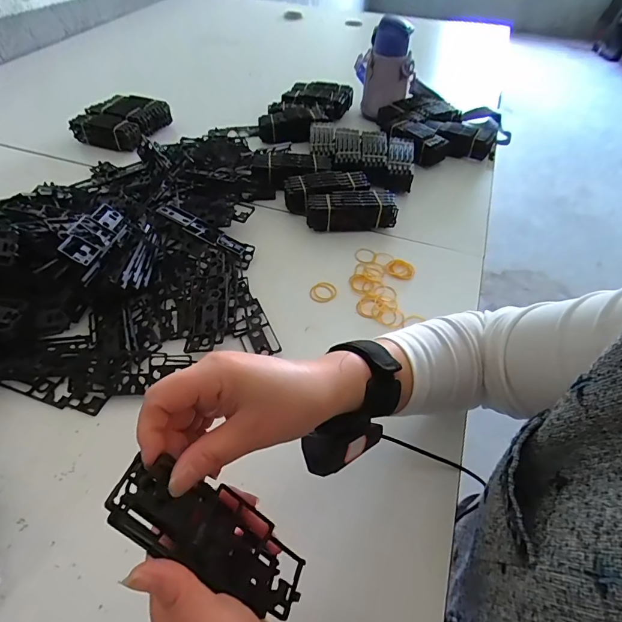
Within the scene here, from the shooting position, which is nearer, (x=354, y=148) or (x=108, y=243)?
(x=108, y=243)

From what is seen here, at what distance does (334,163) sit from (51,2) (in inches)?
43.51

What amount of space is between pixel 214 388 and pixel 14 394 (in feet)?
1.04

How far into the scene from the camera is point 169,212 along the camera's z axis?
52.5 centimetres

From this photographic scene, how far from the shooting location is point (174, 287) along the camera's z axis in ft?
1.64

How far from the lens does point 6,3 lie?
1.02 metres

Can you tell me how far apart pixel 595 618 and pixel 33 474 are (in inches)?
16.61

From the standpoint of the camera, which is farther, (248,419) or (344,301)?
(344,301)

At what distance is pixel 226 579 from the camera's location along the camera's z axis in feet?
0.75

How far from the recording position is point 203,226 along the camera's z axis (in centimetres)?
53.6

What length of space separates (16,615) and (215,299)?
308 mm

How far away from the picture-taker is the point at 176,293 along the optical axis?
494 millimetres

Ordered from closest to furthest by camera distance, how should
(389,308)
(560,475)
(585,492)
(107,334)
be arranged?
(585,492), (560,475), (107,334), (389,308)

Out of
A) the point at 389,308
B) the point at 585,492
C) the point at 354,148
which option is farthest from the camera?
the point at 354,148

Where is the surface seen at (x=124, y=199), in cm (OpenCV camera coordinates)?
(-26.8, -16.1, 56.5)

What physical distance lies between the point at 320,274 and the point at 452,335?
0.746ft

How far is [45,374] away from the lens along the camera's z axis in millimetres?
408

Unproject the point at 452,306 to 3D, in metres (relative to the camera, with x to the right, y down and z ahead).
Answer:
(0.225, -0.007, 0.626)

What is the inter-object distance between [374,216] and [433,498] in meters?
0.38

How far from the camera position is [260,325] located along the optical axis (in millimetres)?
463

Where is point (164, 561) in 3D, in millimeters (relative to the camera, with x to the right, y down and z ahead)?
(-73, 124, 195)

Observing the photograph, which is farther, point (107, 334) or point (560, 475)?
point (107, 334)

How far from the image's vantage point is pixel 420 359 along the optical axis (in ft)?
1.00
